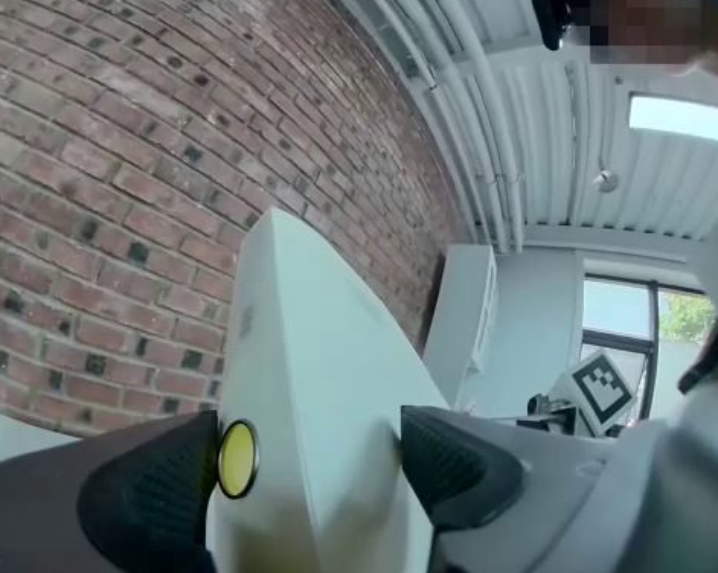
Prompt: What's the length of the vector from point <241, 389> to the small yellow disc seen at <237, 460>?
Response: 2.8 centimetres

